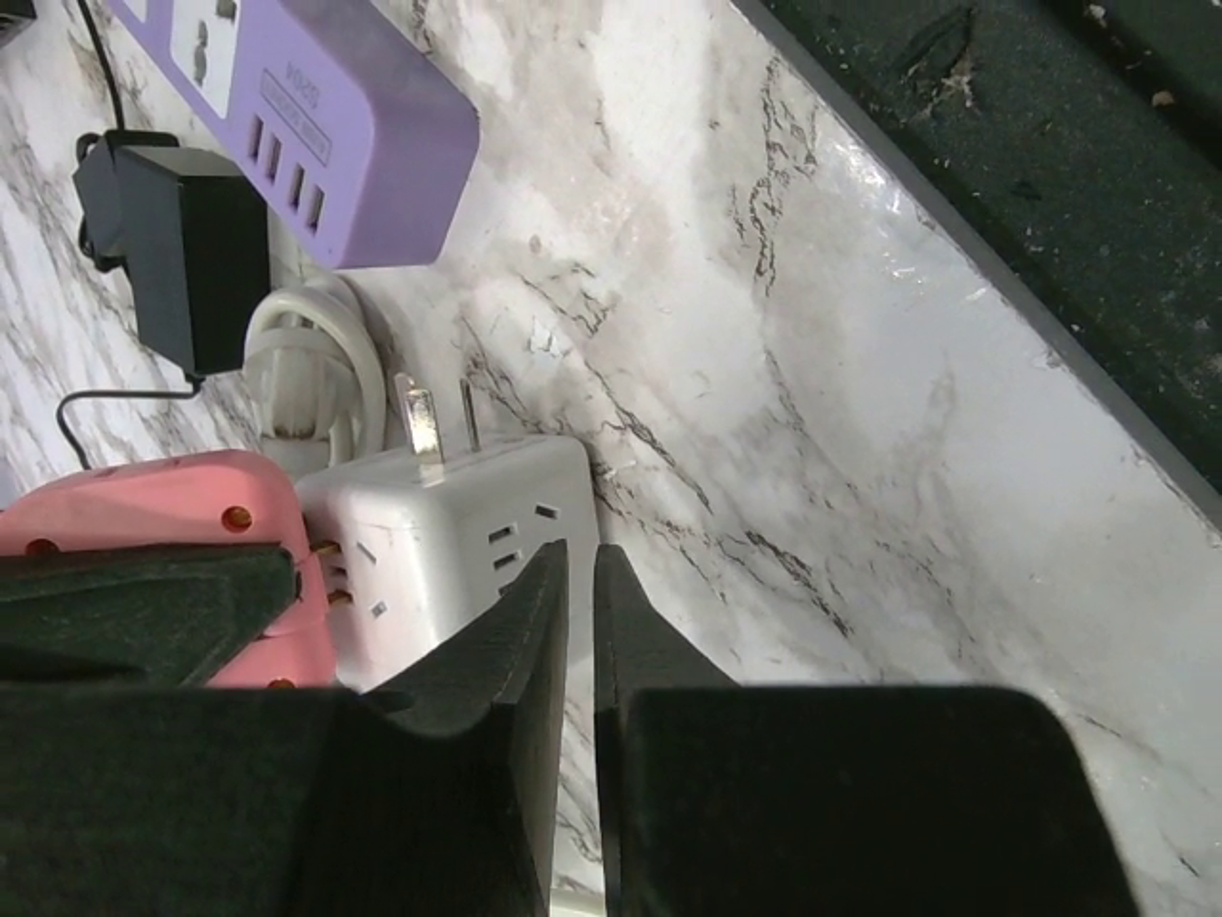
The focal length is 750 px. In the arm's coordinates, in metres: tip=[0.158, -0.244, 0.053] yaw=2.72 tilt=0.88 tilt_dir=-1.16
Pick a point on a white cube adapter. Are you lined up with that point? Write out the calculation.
White cube adapter: pixel (459, 545)
Where the gripper would land if it went straight down: (696, 509)
Error right in the picture ≈ -0.023 m
Error up in the picture ≈ 0.001 m
Picture right, in the arm's axes = (cos(yaw), sin(yaw)) = (cos(2.72), sin(2.72)) = (-0.912, 0.409)
Picture up, in the arm's axes = (-sin(yaw), cos(yaw)) = (-0.409, -0.912)
Move = error right × picture right + error up × picture up = -0.023 × (-0.912, 0.409) + 0.001 × (-0.409, -0.912) = (0.021, -0.010) m
Goal = tip + move = (0.158, -0.244) + (0.021, -0.010) = (0.179, -0.254) m
Distance to move = √(0.021² + (-0.010)²) = 0.023 m
Lined up (within 0.02 m)? 0.023 ≥ 0.02, so no
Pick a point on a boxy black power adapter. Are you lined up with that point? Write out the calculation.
Boxy black power adapter: pixel (182, 249)
Where the gripper would land if it went straight down: (696, 509)
Error right in the picture ≈ -0.185 m
Error up in the picture ≈ 0.055 m
Picture right, in the arm's axes = (cos(yaw), sin(yaw)) = (cos(2.72), sin(2.72)) = (-0.912, 0.409)
Picture up, in the arm's axes = (-sin(yaw), cos(yaw)) = (-0.409, -0.912)
Move = error right × picture right + error up × picture up = -0.185 × (-0.912, 0.409) + 0.055 × (-0.409, -0.912) = (0.146, -0.126) m
Goal = tip + move = (0.158, -0.244) + (0.146, -0.126) = (0.304, -0.370) m
Distance to move = √(0.146² + (-0.126)²) = 0.193 m
Lined up (within 0.02 m)? 0.193 ≥ 0.02, so no
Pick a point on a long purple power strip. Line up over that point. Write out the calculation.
Long purple power strip: pixel (316, 106)
Where the gripper would land if it went straight down: (696, 509)
Error right in the picture ≈ -0.089 m
Error up in the picture ≈ 0.091 m
Picture right, in the arm's axes = (cos(yaw), sin(yaw)) = (cos(2.72), sin(2.72)) = (-0.912, 0.409)
Picture up, in the arm's axes = (-sin(yaw), cos(yaw)) = (-0.409, -0.912)
Move = error right × picture right + error up × picture up = -0.089 × (-0.912, 0.409) + 0.091 × (-0.409, -0.912) = (0.044, -0.119) m
Goal = tip + move = (0.158, -0.244) + (0.044, -0.119) = (0.202, -0.363) m
Distance to move = √(0.044² + (-0.119)²) = 0.127 m
Already lined up (within 0.02 m)? 0.127 ≥ 0.02, so no
